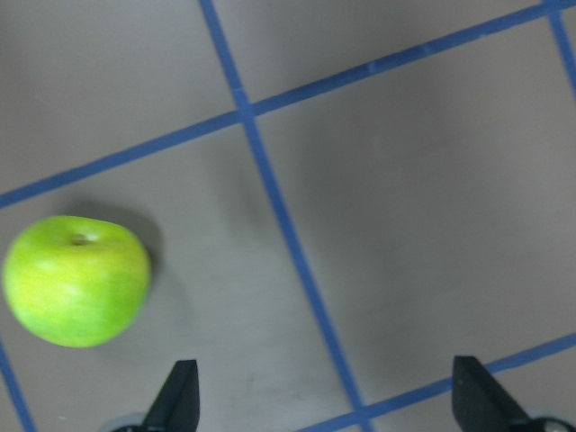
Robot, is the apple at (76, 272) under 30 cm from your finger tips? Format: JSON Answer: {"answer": true}
